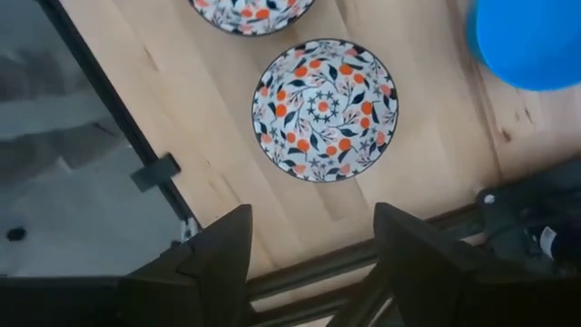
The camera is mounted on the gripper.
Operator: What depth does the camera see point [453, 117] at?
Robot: 28.8 cm
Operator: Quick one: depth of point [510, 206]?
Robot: 28.5 cm
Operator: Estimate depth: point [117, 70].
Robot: 30.5 cm
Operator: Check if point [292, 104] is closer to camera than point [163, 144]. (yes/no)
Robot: Yes
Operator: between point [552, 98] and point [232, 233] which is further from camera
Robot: Point [552, 98]
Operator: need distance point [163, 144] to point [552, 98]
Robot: 39.5 cm
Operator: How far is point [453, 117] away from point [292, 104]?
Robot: 16.0 cm
